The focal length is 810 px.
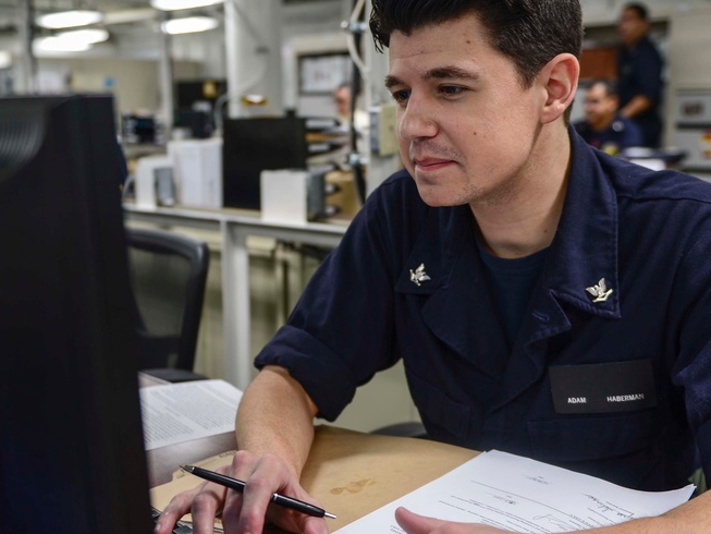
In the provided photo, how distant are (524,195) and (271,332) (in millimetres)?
2194

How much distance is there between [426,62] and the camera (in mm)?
1054

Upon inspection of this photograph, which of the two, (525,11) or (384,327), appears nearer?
(525,11)

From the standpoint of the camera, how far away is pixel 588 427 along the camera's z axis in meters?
1.06

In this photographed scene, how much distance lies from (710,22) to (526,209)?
18.4 ft

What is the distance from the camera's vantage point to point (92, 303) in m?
0.40

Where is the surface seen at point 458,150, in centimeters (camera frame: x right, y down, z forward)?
(13, -15, 106)

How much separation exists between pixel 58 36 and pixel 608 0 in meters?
7.10

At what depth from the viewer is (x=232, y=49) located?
4.47 metres

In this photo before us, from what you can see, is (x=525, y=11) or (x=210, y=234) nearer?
(x=525, y=11)

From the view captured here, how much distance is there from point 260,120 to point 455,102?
2.05 meters

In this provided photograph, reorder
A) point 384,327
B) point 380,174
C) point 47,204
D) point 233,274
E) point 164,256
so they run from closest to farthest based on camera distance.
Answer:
point 47,204, point 384,327, point 164,256, point 380,174, point 233,274

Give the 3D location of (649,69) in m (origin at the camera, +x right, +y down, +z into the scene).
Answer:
(2.04, -1.37, 5.74)

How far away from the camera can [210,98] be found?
5.62 meters

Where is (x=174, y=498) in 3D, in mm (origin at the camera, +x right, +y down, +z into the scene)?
(-183, 235, 811)

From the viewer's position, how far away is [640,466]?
1.08 metres

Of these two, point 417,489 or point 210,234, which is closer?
point 417,489

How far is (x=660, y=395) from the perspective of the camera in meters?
1.06

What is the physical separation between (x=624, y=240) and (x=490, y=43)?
1.02 ft

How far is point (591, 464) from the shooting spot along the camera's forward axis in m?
1.08

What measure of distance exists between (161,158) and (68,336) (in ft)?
10.7

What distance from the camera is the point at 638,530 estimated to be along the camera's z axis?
0.70 meters

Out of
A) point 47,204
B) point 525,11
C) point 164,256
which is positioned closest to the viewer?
point 47,204
